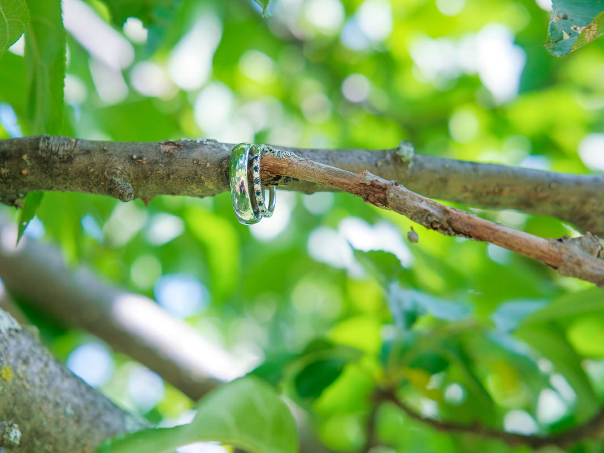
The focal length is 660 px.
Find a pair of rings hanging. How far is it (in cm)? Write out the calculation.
Location: (249, 184)
Edges: (243, 143), (254, 223)
Size in the image = sqrt((254 - 243)^2 + (223 - 143)^2) = 81 px
True size ≈ 2.1 cm
Distance from the camera = focal length * true size / size in the image = 660 * 2.1 / 81 = 17.1 cm
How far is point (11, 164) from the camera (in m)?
0.190
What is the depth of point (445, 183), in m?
0.208
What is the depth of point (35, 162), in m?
0.189
